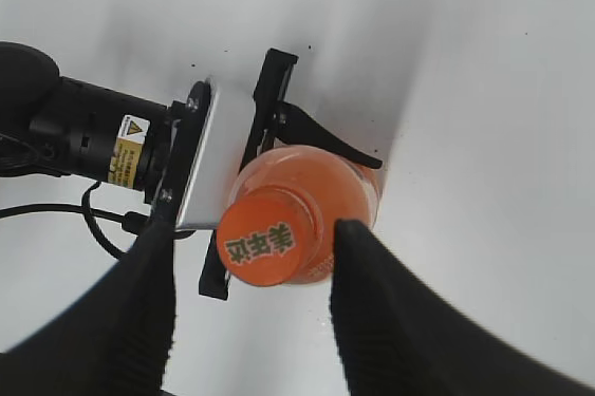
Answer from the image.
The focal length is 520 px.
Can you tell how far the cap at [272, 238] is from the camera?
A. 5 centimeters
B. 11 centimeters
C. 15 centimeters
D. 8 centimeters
C
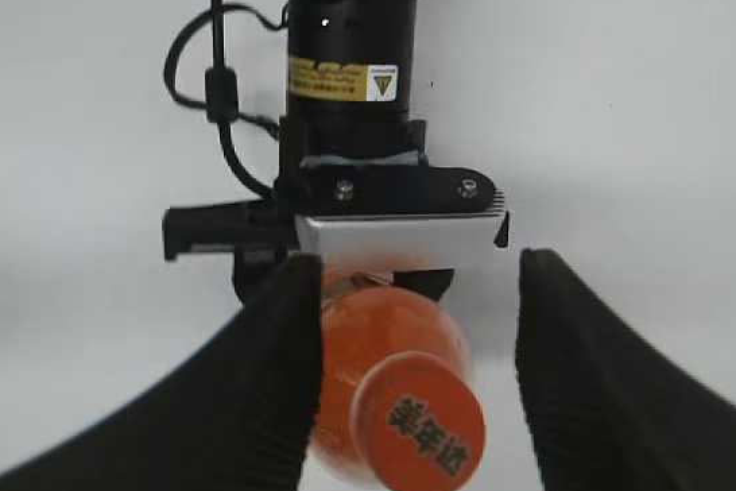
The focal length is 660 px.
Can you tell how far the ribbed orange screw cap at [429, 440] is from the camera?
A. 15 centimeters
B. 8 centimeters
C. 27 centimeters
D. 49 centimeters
A
